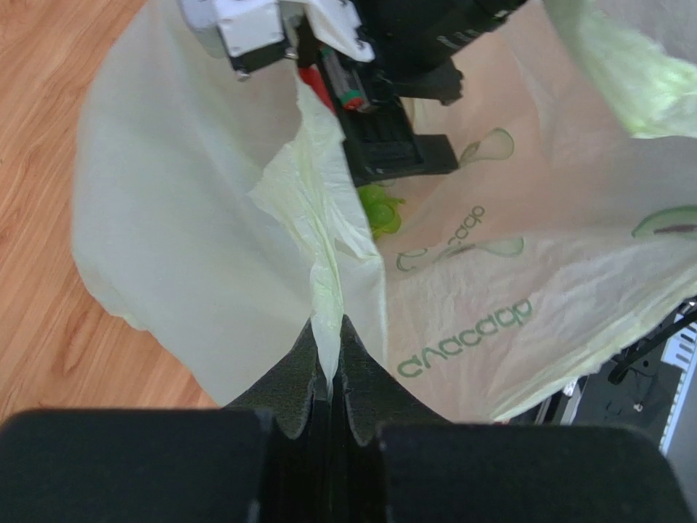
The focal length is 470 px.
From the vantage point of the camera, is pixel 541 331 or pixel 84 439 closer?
pixel 84 439

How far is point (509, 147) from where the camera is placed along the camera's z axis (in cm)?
30.3

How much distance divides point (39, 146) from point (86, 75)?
0.216ft

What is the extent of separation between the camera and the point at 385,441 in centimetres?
3.3

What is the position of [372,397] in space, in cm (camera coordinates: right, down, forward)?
(0.4, 2.4, 8.2)

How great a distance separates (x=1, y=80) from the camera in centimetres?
34.5

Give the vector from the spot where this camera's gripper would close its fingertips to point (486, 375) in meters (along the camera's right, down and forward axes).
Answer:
(0.077, 0.038, 0.096)

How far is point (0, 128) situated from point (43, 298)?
132 mm

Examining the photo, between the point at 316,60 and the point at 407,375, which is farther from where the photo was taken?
the point at 407,375

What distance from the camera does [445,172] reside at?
10.08 inches

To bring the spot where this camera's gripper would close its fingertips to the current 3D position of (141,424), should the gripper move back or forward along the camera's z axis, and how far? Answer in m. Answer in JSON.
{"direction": "back", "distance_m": 0.117}

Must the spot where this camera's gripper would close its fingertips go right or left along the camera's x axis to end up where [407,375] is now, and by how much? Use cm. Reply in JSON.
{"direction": "right", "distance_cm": 3.8}

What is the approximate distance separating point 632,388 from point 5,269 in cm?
55.2

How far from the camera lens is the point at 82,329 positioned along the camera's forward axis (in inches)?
13.67

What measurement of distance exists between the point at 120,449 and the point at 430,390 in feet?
0.78

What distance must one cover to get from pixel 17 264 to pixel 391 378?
356 millimetres

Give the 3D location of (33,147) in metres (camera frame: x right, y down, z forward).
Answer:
(-0.240, -0.086, 0.347)

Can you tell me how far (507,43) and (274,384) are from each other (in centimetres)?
28.7

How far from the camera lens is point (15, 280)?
33.8 cm

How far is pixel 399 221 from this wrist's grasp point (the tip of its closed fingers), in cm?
18.9

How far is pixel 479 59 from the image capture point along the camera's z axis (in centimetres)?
31.3

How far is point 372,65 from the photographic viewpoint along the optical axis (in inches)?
8.29

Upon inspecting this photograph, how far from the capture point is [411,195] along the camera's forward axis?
1.087 feet

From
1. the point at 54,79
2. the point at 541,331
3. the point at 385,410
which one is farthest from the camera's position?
the point at 54,79

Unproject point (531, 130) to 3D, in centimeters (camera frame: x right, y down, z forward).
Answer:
(11.3, -8.1, 29.5)

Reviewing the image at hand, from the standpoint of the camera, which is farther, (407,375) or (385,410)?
(407,375)

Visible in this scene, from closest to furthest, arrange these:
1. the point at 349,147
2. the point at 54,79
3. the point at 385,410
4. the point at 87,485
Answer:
the point at 87,485, the point at 385,410, the point at 349,147, the point at 54,79
